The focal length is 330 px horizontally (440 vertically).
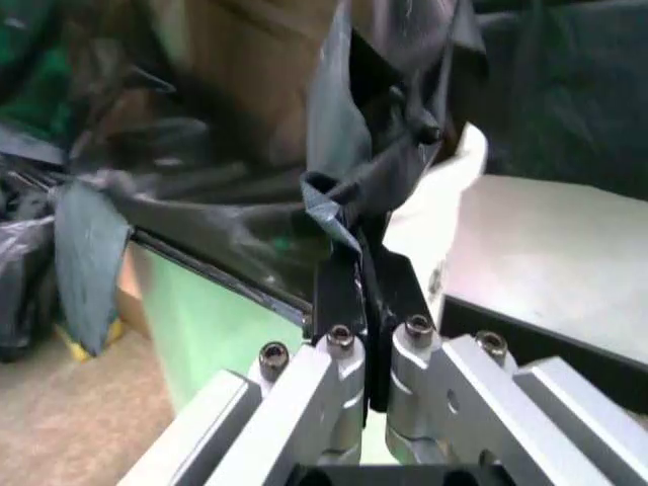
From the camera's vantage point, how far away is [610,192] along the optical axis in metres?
0.342

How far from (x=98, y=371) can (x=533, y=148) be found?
58.6cm

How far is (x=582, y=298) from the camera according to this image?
0.361m

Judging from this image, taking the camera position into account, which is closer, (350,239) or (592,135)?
(350,239)

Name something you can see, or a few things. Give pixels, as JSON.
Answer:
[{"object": "film", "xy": [376, 111]}]

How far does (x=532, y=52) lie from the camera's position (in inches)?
11.88

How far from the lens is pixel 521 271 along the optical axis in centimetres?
39.8

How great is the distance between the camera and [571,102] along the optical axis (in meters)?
0.301

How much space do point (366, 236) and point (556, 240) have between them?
0.356m

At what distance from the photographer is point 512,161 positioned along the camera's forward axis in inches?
13.16

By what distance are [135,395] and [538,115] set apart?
0.537 meters

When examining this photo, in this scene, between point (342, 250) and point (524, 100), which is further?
point (524, 100)

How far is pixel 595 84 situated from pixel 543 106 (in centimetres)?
4.0

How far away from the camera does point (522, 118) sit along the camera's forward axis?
0.320 metres

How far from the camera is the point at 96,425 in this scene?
1.348 feet

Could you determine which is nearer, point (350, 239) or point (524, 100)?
point (350, 239)

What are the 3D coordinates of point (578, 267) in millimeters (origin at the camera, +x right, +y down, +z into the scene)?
(286, 19, 363)

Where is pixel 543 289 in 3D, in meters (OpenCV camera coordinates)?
(0.259, 0.039, 0.382)
